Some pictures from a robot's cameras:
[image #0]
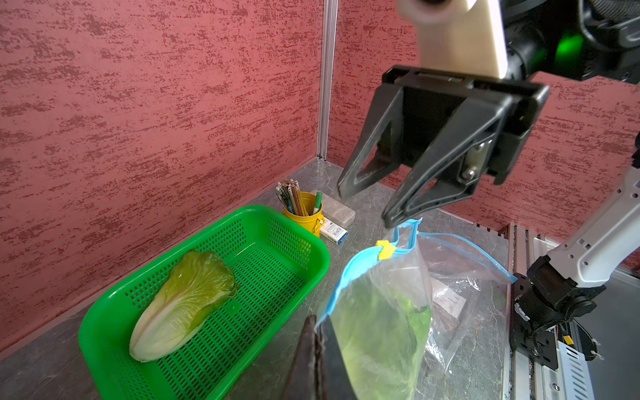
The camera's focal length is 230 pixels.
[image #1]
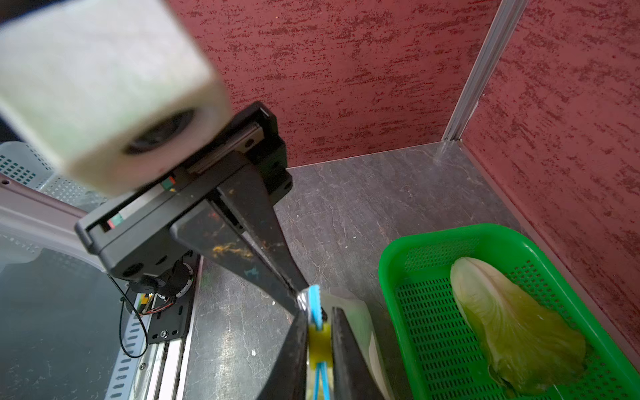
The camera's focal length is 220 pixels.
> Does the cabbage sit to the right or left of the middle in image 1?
right
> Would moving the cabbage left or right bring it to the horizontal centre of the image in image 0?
right
